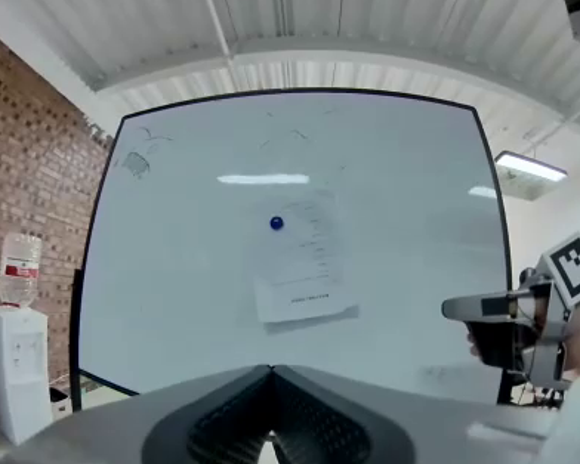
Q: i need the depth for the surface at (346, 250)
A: About 18.7 in.
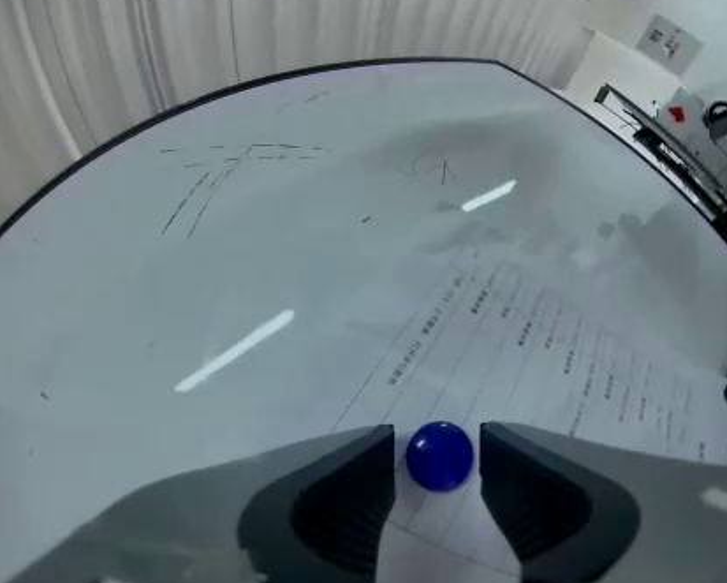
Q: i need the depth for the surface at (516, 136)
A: About 8.8 in.
